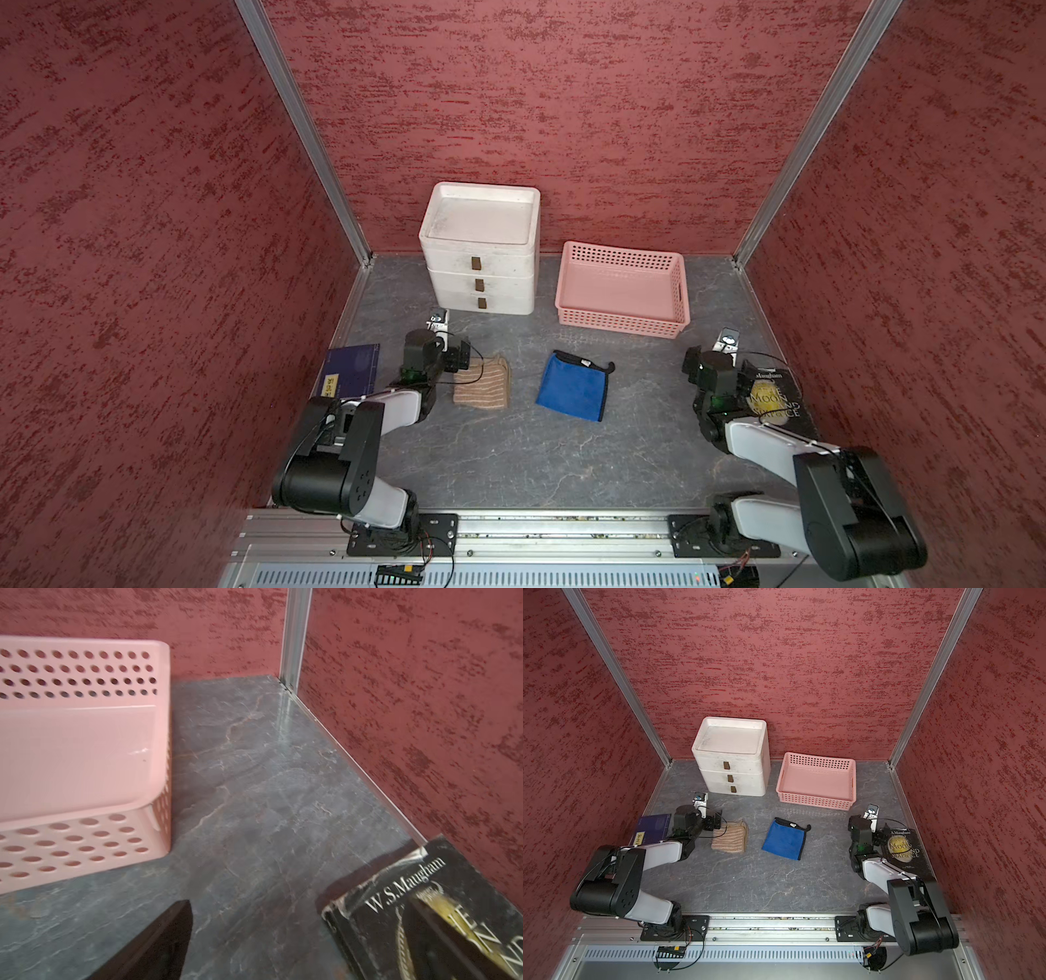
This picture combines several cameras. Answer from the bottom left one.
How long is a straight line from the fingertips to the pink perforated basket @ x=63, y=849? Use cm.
Distance from the fingertips to the pink perforated basket @ x=63, y=849: 16.8 cm.

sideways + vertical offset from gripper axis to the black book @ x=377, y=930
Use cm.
The sideways and vertical offset from the gripper's axis to the black book @ x=377, y=930 is 6.4 cm right and 8.3 cm down.

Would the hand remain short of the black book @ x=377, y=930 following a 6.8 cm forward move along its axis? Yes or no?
No

